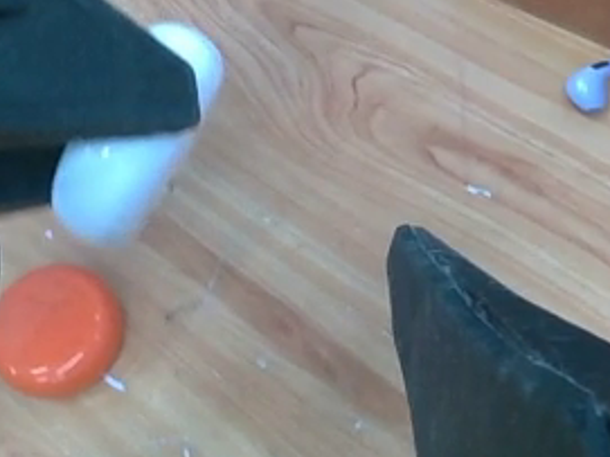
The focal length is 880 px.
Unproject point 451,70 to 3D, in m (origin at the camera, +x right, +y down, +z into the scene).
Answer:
(0.060, -0.065, 0.362)

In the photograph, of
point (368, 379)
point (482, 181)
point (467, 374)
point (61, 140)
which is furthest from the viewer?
point (482, 181)

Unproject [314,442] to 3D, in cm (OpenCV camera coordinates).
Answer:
(0.2, 7.1, 30.3)

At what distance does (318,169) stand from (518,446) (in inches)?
10.37

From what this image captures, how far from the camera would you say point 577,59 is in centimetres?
35.7

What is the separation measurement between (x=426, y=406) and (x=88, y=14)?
0.087 meters

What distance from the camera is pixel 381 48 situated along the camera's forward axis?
1.217 feet

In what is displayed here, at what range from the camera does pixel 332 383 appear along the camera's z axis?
0.311 meters

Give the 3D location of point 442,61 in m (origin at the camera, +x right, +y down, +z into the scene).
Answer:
(0.057, -0.069, 0.364)

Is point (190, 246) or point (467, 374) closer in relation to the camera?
point (467, 374)

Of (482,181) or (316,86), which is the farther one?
(316,86)

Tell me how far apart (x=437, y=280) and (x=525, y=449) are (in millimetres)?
36

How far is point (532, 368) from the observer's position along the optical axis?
91 mm

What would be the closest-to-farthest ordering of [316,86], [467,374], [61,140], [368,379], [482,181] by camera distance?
[467,374] → [61,140] → [368,379] → [482,181] → [316,86]

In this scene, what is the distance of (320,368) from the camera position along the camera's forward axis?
31.4 centimetres

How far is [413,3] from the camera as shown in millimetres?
379

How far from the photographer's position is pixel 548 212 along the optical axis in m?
0.329

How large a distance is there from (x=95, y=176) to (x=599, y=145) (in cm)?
23.5

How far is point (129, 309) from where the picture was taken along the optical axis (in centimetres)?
33.2

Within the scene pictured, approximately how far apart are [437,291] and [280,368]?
0.203m

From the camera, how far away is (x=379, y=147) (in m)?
0.350

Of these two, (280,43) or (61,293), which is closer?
(61,293)

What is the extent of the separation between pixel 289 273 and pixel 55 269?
87mm
